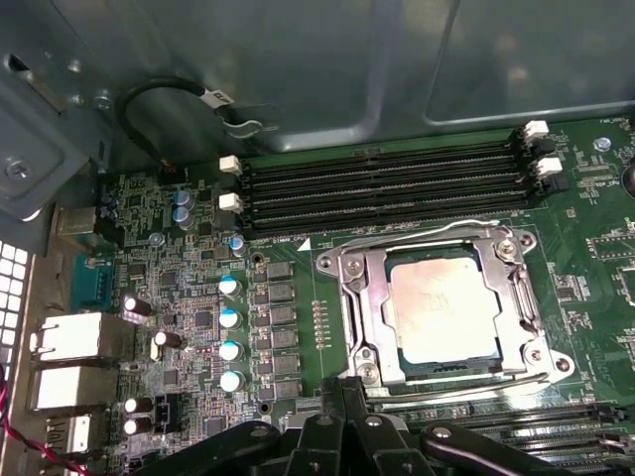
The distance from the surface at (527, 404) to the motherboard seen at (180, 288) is 16.0cm.
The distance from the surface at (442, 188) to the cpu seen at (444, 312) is 6.3cm.
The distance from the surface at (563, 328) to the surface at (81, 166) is 21.4cm.
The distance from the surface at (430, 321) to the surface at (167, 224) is 13.5cm.
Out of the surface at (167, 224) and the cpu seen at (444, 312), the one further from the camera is the surface at (167, 224).
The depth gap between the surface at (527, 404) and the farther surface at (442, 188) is 3.4cm.
